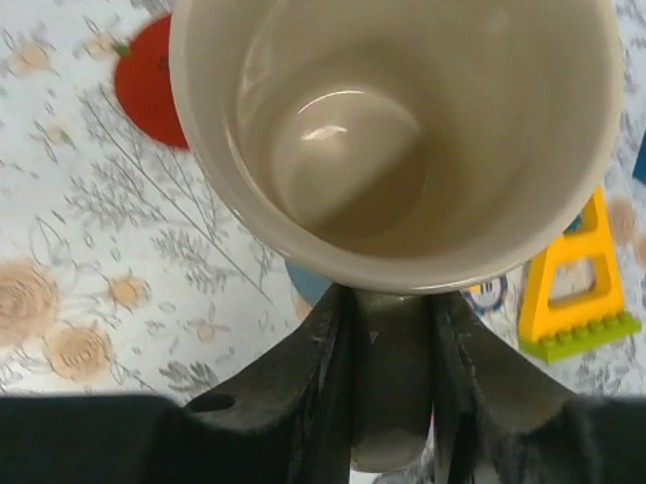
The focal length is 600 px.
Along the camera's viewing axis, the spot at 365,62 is 15.1 centimetres out.
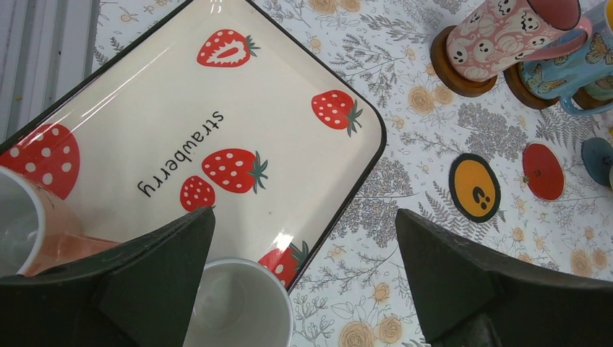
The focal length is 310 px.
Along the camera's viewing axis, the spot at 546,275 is 7.1 centimetres out.
